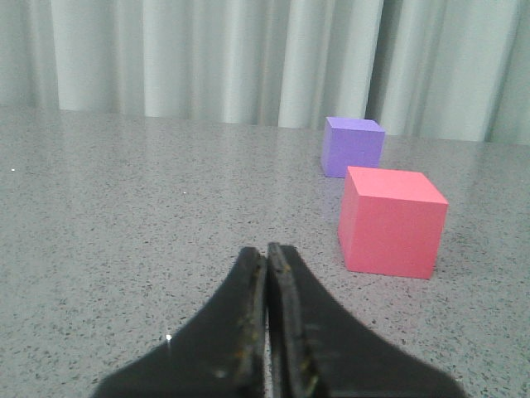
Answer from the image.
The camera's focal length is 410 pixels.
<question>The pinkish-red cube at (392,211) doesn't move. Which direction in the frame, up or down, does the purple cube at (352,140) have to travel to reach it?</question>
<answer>down</answer>
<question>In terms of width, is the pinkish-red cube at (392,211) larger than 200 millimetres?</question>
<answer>no</answer>
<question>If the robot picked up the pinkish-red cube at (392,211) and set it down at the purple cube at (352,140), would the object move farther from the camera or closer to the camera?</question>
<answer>farther</answer>
